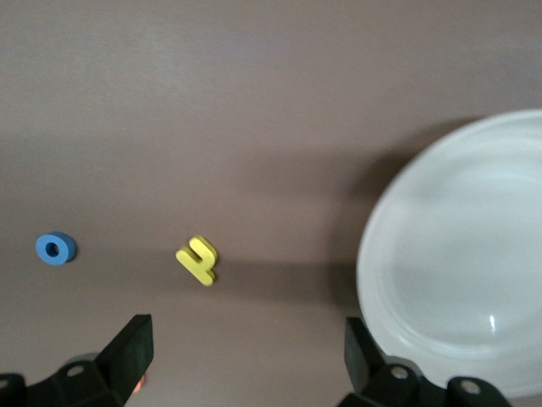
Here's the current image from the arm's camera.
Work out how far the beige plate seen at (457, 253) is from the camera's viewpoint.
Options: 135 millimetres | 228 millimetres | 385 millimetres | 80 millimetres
228 millimetres
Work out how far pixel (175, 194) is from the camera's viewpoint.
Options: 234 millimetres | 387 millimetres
234 millimetres
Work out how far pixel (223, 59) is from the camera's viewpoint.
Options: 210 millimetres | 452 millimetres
210 millimetres
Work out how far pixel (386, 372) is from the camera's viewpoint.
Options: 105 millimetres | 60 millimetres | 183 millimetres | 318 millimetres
105 millimetres
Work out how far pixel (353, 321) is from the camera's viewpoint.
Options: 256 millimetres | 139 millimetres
139 millimetres
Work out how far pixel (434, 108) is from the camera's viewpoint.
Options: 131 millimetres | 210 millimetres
210 millimetres
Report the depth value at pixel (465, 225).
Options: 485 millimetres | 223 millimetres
223 millimetres
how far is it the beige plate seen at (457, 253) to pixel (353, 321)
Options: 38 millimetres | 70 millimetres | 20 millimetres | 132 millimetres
132 millimetres
